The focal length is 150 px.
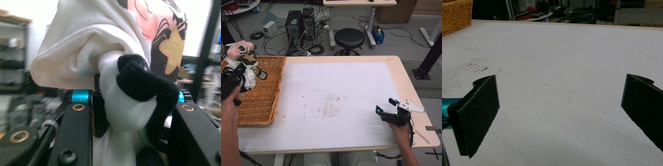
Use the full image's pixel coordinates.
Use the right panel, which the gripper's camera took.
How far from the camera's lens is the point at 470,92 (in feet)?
0.24

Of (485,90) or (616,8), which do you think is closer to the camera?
(485,90)

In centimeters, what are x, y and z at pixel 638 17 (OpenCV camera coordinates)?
(86.3, -65.6, 153.9)

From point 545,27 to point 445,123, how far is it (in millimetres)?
412

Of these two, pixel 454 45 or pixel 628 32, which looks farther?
pixel 454 45

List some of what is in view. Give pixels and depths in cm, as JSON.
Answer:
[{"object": "smudged white sheet", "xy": [565, 69], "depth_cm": 24.2}]

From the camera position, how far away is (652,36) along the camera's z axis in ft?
1.04

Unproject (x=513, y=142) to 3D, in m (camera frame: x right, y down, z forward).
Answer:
(-0.038, 0.058, 0.143)

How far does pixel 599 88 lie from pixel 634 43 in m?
0.16

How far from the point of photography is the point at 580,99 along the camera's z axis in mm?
184

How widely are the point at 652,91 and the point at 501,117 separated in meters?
0.15

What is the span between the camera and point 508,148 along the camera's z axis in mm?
139

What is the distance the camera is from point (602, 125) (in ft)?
0.50

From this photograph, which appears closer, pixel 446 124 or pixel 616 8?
pixel 446 124

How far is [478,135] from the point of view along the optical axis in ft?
0.23

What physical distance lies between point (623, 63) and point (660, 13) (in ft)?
5.37

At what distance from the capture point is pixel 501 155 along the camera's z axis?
5.26 inches

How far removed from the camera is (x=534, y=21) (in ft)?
8.76
